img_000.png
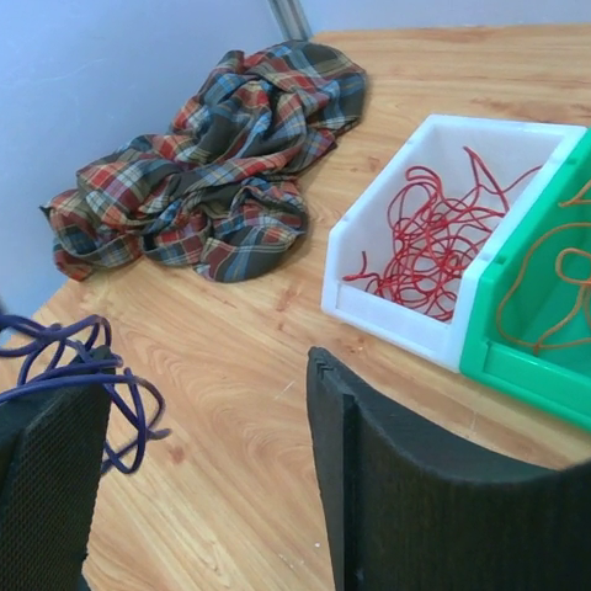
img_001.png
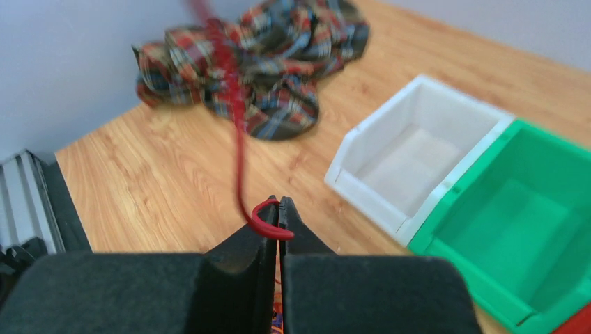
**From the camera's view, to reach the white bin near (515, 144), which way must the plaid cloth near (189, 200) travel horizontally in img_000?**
right

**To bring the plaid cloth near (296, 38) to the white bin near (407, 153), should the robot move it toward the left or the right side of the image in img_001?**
right

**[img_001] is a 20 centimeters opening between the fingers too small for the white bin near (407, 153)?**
no

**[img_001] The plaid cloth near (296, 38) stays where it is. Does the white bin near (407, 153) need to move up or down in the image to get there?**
up

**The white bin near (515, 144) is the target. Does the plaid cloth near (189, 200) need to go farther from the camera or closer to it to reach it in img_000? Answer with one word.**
closer

